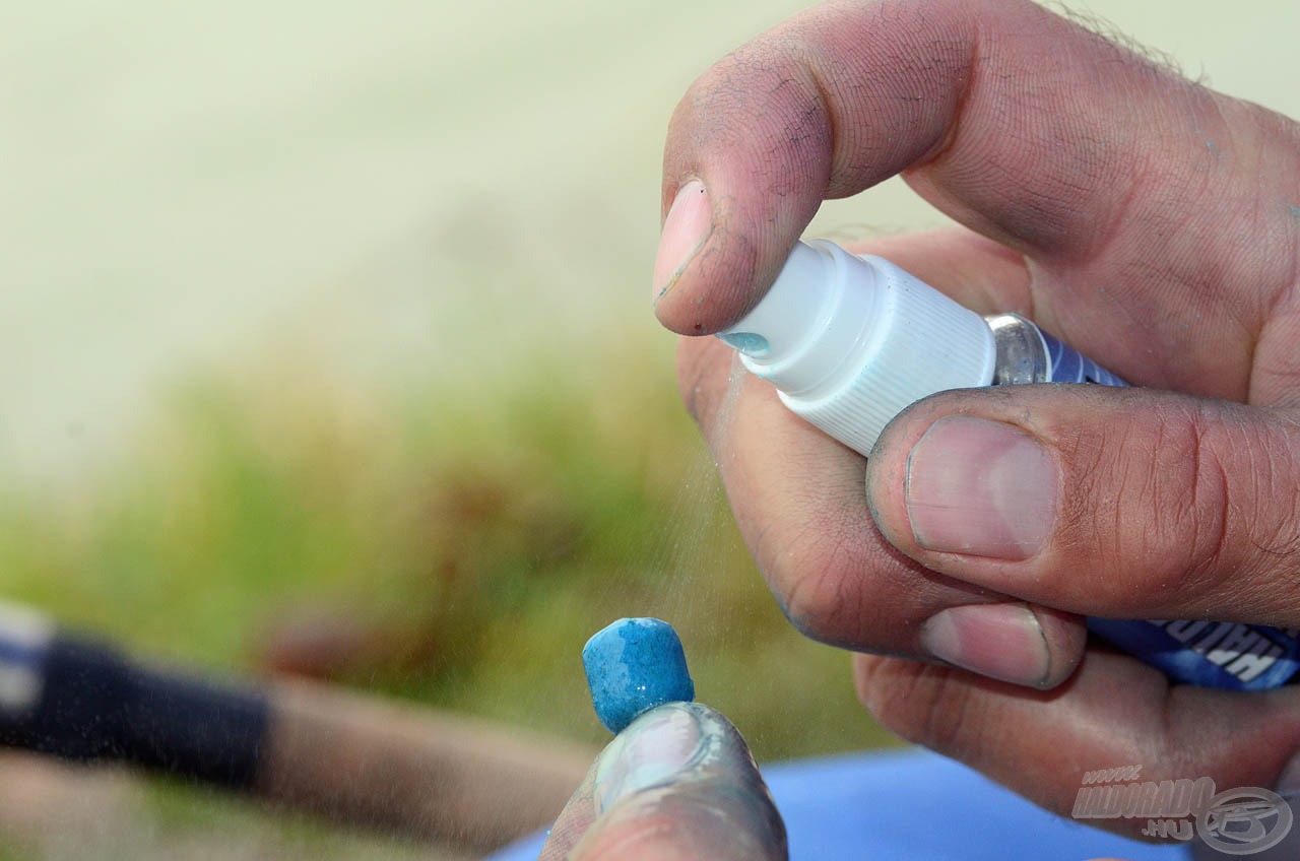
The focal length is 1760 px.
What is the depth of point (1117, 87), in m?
0.20
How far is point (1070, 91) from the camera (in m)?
0.20
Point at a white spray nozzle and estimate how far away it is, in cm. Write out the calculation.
Position in the image: (859, 342)
Endpoints: (722, 332), (992, 360)
Span in pixels = √((992 − 722)² + (360 − 332)²) = 271 px
True span ≈ 2.6 cm
Depth = focal length × true span / span in pixels = 1760 × 2.6 / 271 = 16.9 cm
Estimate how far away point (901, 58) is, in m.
0.19
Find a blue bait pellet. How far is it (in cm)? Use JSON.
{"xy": [635, 670], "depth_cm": 15.7}
